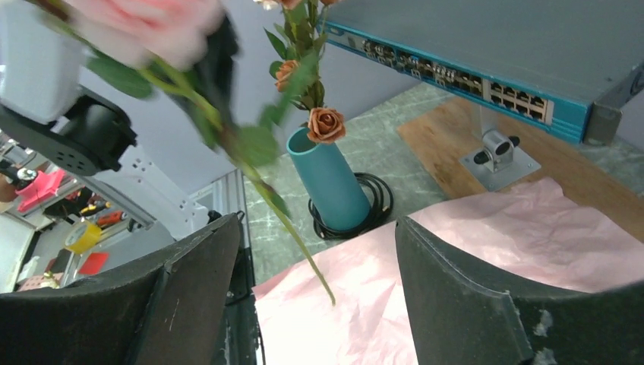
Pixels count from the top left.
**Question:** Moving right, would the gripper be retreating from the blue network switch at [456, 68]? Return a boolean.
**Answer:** False

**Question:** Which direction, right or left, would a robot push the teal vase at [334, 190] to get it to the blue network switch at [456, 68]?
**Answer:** Right.

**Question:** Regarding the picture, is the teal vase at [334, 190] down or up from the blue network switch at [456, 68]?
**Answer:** Down.

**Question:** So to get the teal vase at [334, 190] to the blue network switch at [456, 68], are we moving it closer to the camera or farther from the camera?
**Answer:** Closer.

